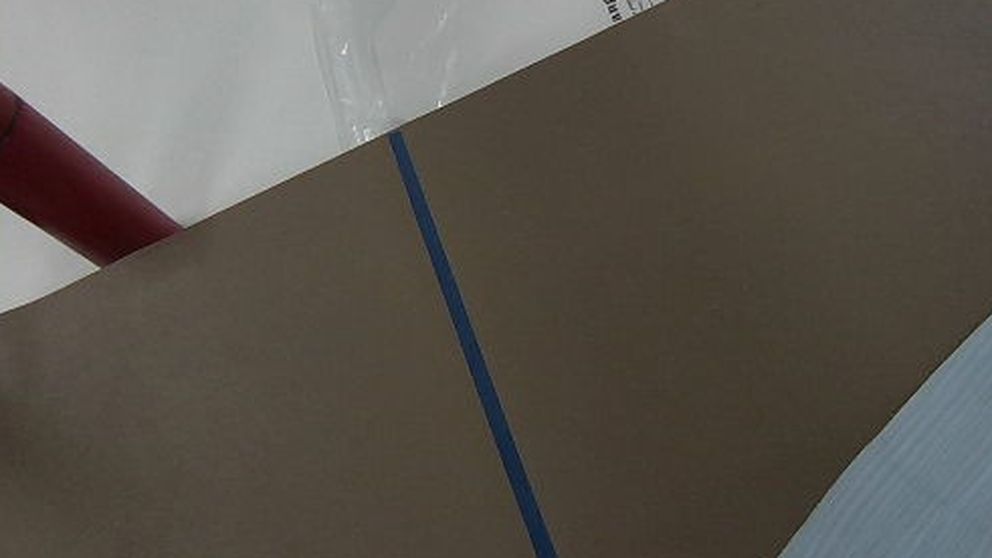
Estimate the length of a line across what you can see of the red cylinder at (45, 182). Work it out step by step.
Physical size ≈ 5.9 cm
Endpoints: (21, 214), (76, 145)
Size in the image = √((76 − 21)² + (214 − 145)²) = 88 px
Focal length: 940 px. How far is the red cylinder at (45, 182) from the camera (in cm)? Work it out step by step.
Distance = focal length × physical size / size in the image = 940 × 5.9 / 88 = 63.0 cm
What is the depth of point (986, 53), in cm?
58.7
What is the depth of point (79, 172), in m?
0.654
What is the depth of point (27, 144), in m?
0.616
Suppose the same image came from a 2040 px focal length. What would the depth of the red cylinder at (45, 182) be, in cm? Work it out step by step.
Distance = focal length × physical size / size in the image = 2040 × 5.9 / 88 = 136.8 cm
